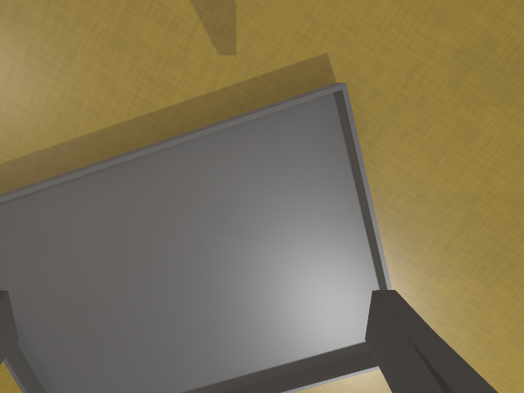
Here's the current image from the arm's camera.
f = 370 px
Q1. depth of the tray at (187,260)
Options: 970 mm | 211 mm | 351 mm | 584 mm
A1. 211 mm

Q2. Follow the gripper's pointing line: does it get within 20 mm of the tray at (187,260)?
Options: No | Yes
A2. No

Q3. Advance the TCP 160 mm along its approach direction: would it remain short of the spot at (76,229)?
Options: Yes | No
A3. No

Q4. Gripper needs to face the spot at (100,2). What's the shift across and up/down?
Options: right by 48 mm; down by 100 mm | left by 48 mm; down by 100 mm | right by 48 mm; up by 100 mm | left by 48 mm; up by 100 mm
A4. left by 48 mm; up by 100 mm

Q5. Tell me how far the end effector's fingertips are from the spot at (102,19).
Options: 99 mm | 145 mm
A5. 145 mm

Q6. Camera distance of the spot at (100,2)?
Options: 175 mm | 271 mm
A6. 175 mm

